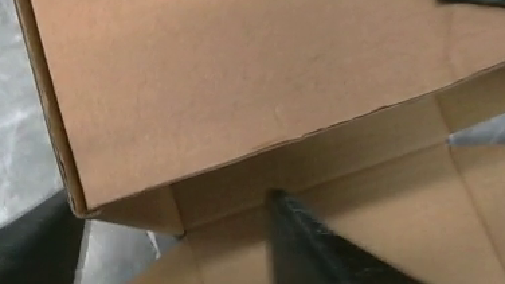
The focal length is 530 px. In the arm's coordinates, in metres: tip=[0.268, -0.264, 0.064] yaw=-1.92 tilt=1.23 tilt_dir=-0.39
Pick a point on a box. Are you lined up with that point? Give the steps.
Box: at (259, 32)
Spot straight below the gripper: (176, 199)
Offset right in the image ~ 0.011 m
Offset up in the image ~ 0.020 m
Image right, in the arm's axes = (cos(yaw), sin(yaw)) = (cos(-1.92), sin(-1.92)) = (-0.342, -0.940)
Image up, in the arm's axes = (-sin(yaw), cos(yaw)) = (0.940, -0.342)
Move = offset right * image right + offset up * image up = 0.011 * (-0.342, -0.940) + 0.020 * (0.940, -0.342) = (0.015, -0.017) m
Target = tip + move = (0.268, -0.264) + (0.015, -0.017) = (0.283, -0.281) m
Length of the move = sqrt(0.015**2 + (-0.017)**2) = 0.023 m
Lined up (within 0.02 m)? 0.023 >= 0.02, so no
